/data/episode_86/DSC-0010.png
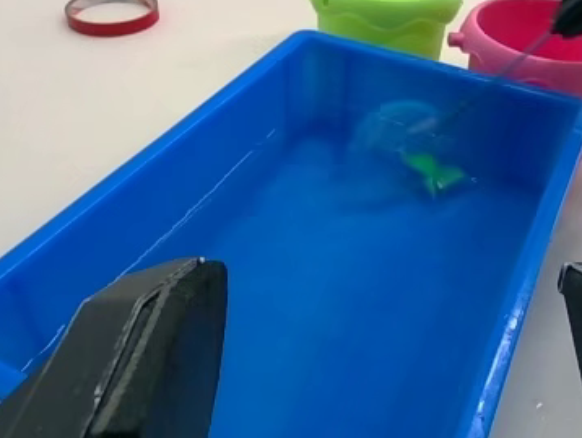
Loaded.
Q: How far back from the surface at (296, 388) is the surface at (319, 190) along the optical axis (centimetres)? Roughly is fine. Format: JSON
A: {"estimate_cm": 12}
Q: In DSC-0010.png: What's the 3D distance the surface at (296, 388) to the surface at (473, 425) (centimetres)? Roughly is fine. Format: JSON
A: {"estimate_cm": 11}
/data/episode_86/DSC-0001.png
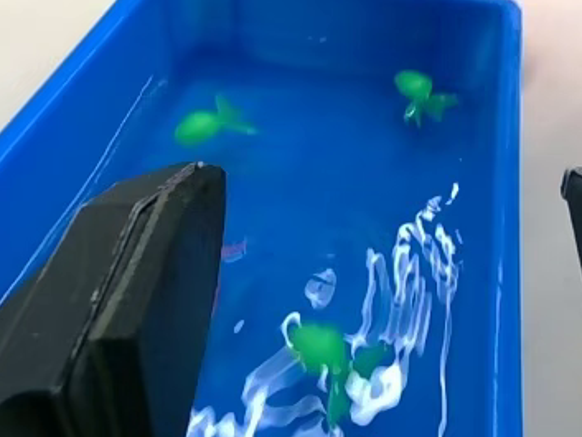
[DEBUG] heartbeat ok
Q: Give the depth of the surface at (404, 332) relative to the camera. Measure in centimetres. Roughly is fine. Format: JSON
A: {"estimate_cm": 25}
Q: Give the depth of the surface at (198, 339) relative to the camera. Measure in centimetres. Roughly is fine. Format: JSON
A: {"estimate_cm": 9}
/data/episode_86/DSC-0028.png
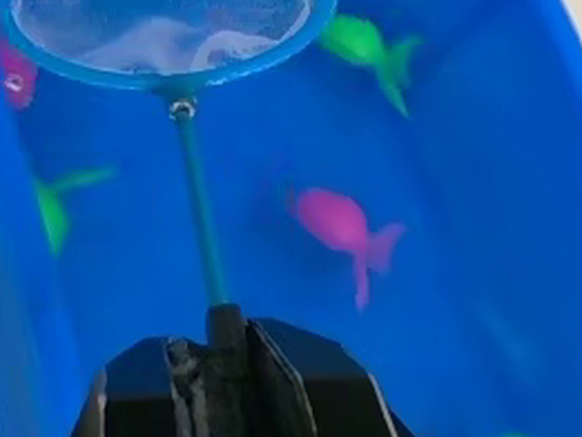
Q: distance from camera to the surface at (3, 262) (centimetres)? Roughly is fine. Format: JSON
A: {"estimate_cm": 17}
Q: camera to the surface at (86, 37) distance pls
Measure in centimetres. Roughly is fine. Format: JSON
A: {"estimate_cm": 19}
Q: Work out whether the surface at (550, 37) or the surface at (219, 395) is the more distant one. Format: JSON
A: {"estimate": "surface at (550, 37)"}
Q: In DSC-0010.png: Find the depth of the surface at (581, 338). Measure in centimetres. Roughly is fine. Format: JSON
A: {"estimate_cm": 9}
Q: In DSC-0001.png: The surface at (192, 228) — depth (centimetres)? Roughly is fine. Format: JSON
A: {"estimate_cm": 8}
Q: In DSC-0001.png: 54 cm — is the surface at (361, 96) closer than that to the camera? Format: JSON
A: {"estimate": true}
